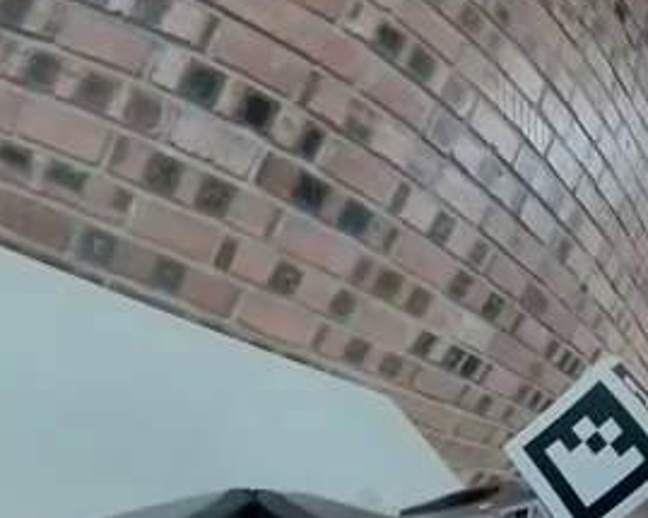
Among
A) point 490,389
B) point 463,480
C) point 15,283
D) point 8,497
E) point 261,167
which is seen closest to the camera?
point 8,497

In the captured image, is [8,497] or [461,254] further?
[461,254]

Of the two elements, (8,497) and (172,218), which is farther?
(172,218)

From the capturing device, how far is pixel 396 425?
51.6cm

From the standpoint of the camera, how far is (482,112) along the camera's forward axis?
0.57 metres

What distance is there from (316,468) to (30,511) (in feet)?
0.81

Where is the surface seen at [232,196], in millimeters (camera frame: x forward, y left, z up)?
(462, 117, 84)

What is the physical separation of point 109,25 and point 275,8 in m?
0.21

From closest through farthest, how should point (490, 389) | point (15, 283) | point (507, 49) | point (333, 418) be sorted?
1. point (15, 283)
2. point (333, 418)
3. point (507, 49)
4. point (490, 389)

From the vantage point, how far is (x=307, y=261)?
0.52 metres

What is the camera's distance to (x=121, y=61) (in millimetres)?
375

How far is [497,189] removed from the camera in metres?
0.61

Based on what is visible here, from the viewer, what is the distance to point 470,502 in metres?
0.20

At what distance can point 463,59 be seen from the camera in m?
0.54

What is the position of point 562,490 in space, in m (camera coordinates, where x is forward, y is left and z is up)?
(0.139, -0.117, -0.101)

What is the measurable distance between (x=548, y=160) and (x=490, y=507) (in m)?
0.66

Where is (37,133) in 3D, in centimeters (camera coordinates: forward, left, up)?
(35.2, 33.9, 16.8)

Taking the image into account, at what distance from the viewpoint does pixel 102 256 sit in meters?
0.41

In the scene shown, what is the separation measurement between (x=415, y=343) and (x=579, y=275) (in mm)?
444

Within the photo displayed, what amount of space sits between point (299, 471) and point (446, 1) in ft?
2.15

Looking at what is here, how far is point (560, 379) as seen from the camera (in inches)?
32.94

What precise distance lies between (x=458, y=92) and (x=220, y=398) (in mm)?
548

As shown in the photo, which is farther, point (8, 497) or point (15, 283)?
point (15, 283)
